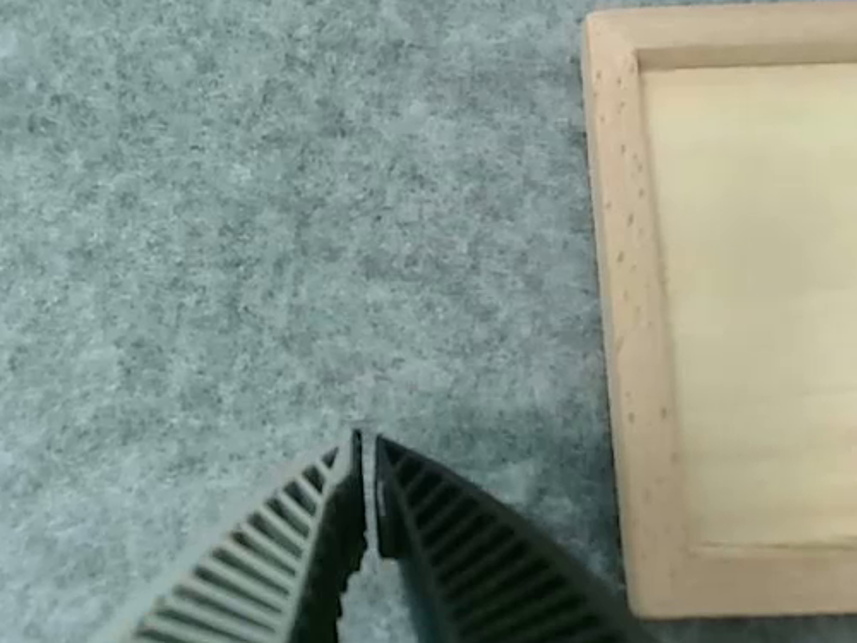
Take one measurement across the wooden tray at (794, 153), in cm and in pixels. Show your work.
True size ≈ 12.3 cm
Edge pixels: (787, 3), (802, 612)
Size in pixels = √((802 − 787)² + (612 − 3)²) = 609 px
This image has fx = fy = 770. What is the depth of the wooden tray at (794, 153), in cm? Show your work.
Distance = focal length × true size ÷ size in pixels = 770 × 12.3 ÷ 609 = 15.6 cm
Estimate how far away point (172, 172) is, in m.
0.164
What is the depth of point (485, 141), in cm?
16.5
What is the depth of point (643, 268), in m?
0.152
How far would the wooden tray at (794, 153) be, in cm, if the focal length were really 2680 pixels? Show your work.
Distance = focal length × true size ÷ size in pixels = 2680 × 12.3 ÷ 609 = 54.1 cm
